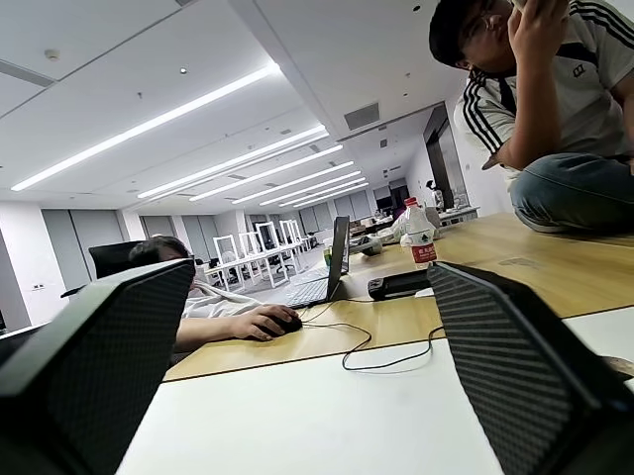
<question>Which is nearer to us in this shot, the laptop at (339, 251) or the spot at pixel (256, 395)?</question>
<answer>the spot at pixel (256, 395)</answer>
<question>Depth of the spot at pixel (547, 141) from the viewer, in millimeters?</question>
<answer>about 767 millimeters</answer>
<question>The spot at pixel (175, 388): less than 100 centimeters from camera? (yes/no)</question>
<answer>yes</answer>
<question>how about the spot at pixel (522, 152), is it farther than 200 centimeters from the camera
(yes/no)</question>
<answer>no</answer>
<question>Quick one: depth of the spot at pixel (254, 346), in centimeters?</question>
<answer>about 61.5 centimeters</answer>
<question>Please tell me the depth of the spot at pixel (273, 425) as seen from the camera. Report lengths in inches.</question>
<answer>about 13.3 inches</answer>
